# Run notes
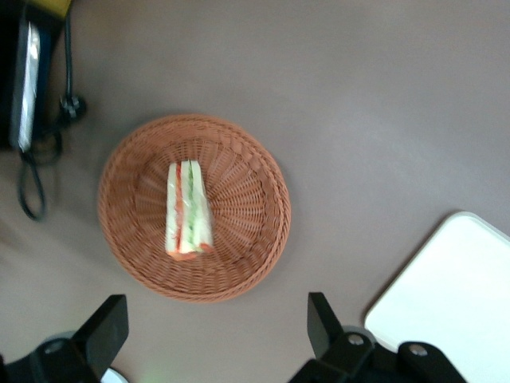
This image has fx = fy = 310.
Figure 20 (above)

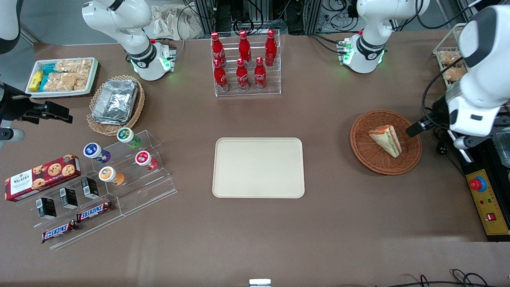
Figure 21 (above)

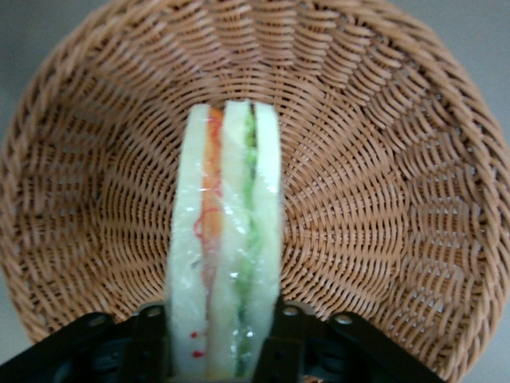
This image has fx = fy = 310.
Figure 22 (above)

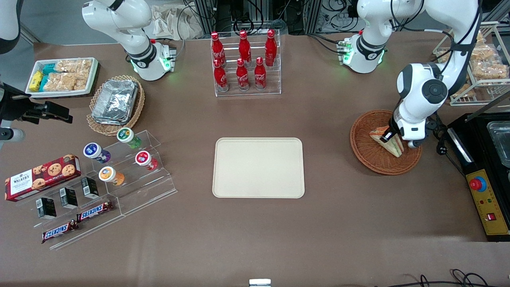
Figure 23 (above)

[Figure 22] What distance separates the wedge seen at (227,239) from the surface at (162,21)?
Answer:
12.3 centimeters
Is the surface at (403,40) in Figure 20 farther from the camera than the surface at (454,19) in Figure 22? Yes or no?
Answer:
yes
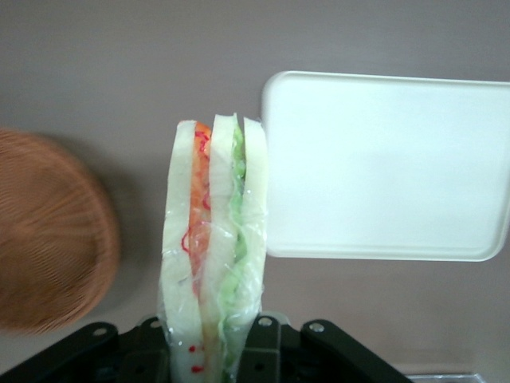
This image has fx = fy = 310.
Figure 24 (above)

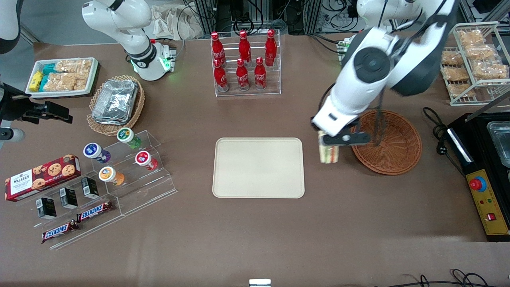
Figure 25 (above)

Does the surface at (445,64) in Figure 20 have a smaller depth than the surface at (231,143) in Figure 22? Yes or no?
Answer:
no
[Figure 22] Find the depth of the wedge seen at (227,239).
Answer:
12.9 centimeters
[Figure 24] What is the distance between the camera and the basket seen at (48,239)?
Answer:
45.7 centimeters
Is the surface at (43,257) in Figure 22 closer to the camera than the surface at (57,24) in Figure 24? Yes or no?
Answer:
yes
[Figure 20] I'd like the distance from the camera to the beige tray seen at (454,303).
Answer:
52.2 centimeters
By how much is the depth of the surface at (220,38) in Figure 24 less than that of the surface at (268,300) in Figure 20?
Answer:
14.2 centimeters
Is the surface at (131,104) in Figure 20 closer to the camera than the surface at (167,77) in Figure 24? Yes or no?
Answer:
no
